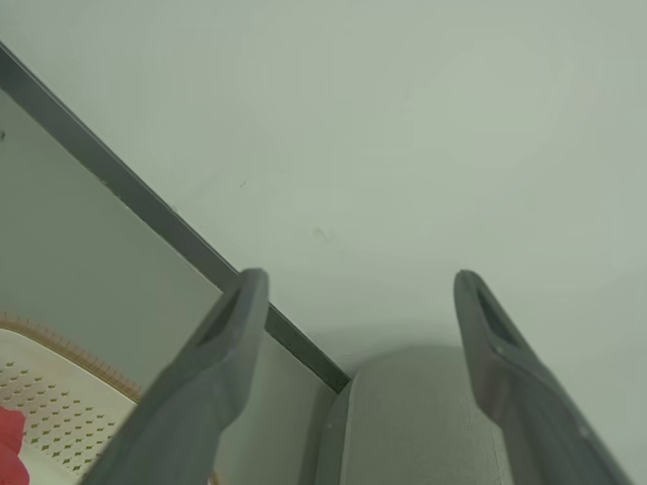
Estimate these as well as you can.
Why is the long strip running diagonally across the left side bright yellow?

That strip is actually dark grey, not yellow.

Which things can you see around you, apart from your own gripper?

Pale panels, a dark strip, a rounded grey shape, a basket, something red

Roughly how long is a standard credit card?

About 8.5 centimetres

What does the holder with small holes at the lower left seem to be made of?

Probably plastic

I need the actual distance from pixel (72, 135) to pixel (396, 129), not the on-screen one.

distance from pixel (72, 135) to pixel (396, 129) is roughly 420 mm

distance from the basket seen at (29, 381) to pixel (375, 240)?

The distance separating the basket seen at (29, 381) and pixel (375, 240) is roughly 437 mm.

